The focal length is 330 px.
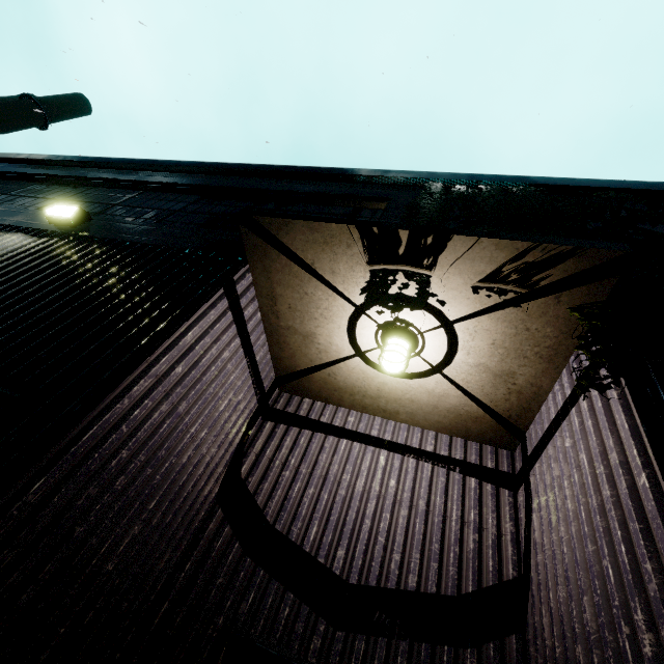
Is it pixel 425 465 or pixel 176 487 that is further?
pixel 425 465

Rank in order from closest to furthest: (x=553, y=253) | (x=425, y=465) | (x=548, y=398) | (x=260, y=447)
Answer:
(x=553, y=253)
(x=548, y=398)
(x=425, y=465)
(x=260, y=447)

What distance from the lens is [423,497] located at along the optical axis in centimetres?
346

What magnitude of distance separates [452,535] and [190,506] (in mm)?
2525

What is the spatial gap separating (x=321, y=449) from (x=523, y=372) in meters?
2.32

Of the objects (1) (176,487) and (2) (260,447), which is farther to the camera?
(2) (260,447)

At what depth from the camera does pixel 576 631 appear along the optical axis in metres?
1.99

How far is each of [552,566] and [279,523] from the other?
2.34m

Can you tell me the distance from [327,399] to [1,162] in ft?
30.1

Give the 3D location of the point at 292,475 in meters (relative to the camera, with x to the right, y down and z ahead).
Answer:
(-0.45, 1.61, 3.71)

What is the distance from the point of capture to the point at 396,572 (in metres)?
2.99

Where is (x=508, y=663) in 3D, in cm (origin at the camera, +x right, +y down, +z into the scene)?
(134, 252, 252)

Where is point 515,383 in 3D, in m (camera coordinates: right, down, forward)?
(1.75, 0.49, 3.16)

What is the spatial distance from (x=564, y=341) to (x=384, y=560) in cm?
250

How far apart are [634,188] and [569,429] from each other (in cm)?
343

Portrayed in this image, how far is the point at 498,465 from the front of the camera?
3.69 metres

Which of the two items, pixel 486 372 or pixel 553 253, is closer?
pixel 553 253

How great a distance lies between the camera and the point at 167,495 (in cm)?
282

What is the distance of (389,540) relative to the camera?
3.18 metres

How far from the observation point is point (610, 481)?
1940 mm

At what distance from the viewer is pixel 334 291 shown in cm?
319

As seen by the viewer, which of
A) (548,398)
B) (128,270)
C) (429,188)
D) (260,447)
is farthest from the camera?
(429,188)

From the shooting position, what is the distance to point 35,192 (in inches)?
239
